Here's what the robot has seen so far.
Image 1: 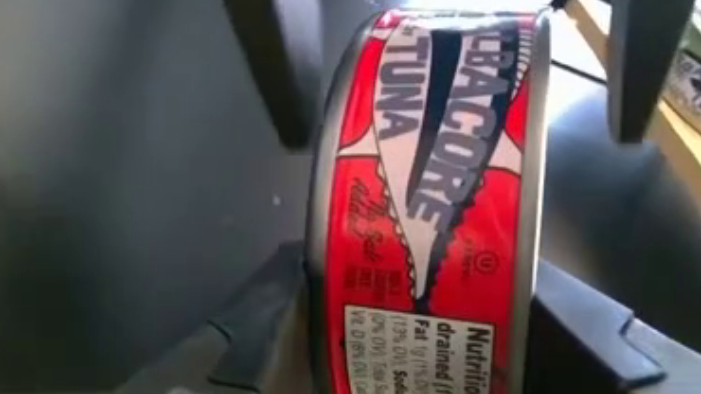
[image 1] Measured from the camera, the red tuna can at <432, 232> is 0.084 meters away.
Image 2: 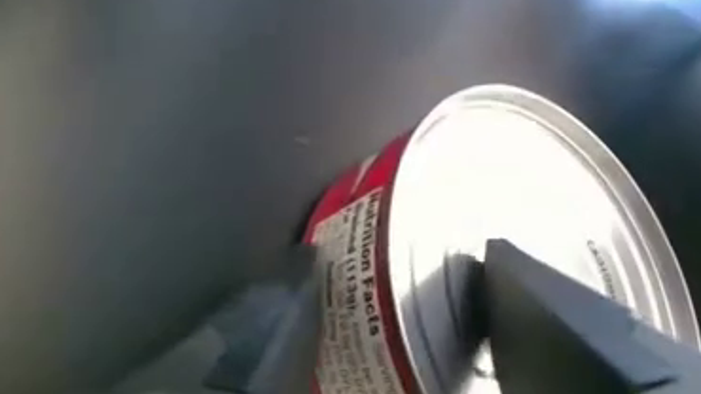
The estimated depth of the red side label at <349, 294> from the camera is 0.094 meters.
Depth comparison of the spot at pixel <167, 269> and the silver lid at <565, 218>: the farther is the silver lid at <565, 218>.
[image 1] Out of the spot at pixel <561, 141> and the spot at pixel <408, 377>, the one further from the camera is the spot at pixel <561, 141>.
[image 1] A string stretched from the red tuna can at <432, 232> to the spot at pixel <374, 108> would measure 0.020 meters.
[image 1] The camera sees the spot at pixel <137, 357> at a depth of 0.136 meters.
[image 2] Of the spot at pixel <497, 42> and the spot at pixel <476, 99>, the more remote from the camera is the spot at pixel <497, 42>.
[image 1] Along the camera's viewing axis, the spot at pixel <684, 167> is 0.284 meters out.
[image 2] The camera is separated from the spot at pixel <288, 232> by 0.111 meters.
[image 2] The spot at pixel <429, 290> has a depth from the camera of 0.091 meters.
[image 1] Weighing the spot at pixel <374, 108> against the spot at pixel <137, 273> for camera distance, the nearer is the spot at pixel <374, 108>.
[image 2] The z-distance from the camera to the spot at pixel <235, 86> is 0.115 meters.
